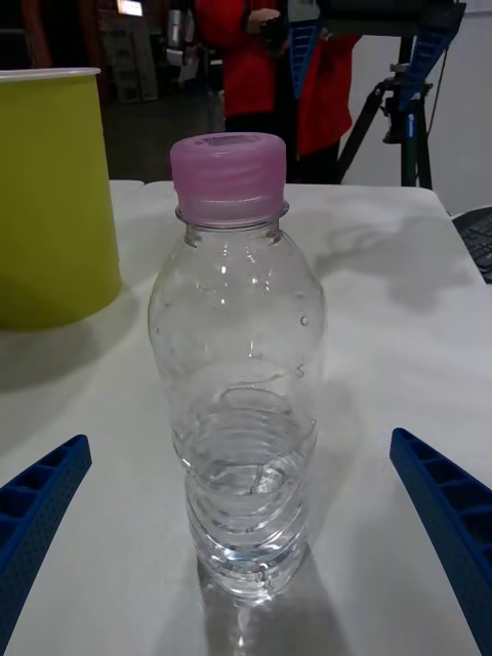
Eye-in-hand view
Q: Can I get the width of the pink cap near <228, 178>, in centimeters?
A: 3.1 cm.
